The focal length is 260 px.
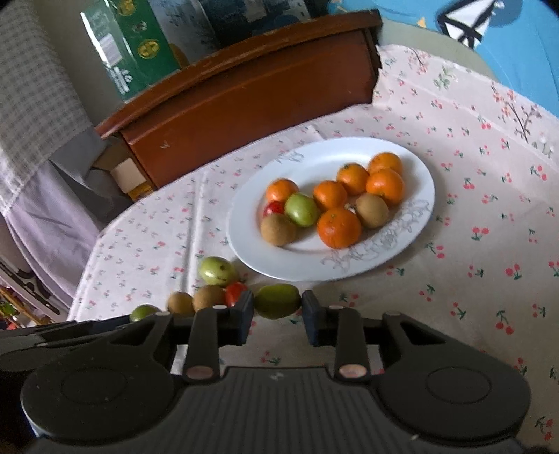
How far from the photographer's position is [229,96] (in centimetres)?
35.4

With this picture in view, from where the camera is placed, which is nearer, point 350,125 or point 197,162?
point 350,125

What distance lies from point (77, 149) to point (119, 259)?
39.3cm

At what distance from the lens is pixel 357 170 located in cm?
22.6

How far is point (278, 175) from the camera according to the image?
0.30 m

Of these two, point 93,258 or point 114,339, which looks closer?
point 114,339

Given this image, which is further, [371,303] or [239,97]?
[239,97]

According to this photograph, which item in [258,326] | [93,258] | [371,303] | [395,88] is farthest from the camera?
[93,258]

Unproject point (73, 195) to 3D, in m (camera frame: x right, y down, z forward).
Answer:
(-0.470, -0.092, 0.466)

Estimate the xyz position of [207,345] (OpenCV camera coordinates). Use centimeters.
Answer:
(-2.0, 3.2, 6.9)

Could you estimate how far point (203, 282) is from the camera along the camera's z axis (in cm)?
23.6

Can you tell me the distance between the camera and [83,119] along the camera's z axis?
1.704ft

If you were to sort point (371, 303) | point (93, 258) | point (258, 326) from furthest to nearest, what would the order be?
point (93, 258)
point (258, 326)
point (371, 303)

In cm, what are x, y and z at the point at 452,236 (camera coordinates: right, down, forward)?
(13.7, 0.2, 16.9)

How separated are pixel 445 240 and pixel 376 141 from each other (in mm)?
153

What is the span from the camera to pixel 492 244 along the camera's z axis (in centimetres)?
14.6

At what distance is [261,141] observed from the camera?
0.40 meters

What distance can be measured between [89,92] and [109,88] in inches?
2.78

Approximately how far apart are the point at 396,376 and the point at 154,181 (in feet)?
1.56

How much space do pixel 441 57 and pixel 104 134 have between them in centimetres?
49.9

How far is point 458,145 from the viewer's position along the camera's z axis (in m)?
0.23

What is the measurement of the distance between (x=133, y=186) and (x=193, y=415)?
0.63 m

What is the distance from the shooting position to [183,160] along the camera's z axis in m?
0.41
